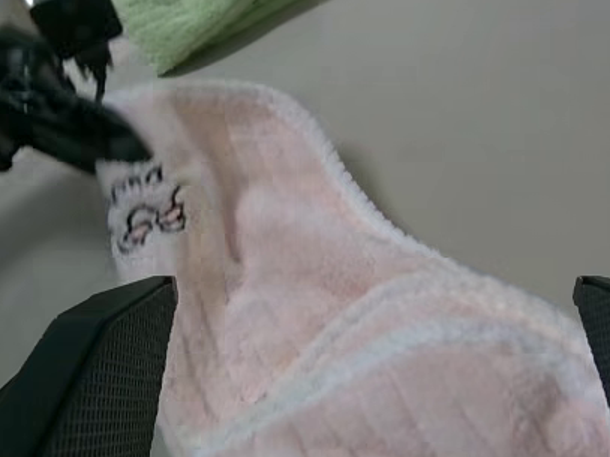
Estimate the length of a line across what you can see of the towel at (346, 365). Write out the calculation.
Physical size ≈ 12.3 cm
Edges: (165, 436), (529, 295)
Apparent size = √((529 − 165)² + (436 − 295)²) = 390 px
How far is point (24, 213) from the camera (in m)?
0.346
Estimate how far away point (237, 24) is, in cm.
45.5
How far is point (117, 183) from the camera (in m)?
0.270
